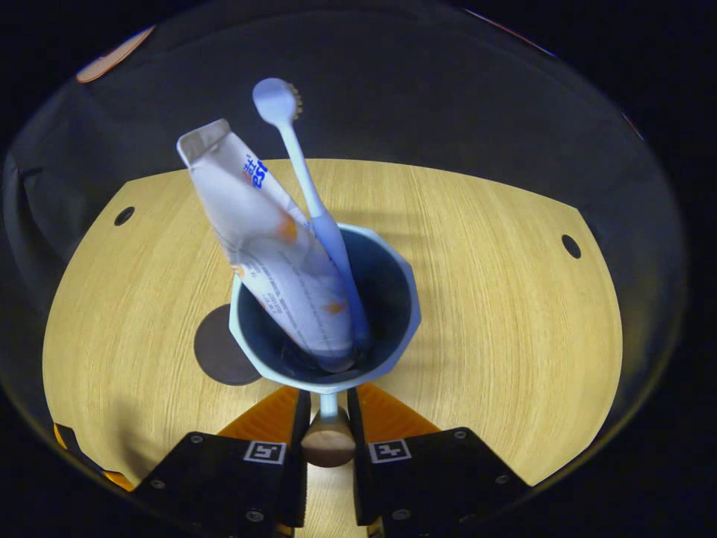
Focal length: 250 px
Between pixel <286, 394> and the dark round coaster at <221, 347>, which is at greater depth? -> dark round coaster at <221, 347>
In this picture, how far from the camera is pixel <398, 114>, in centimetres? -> 27.9
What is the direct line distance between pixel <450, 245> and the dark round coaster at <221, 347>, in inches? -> 11.9
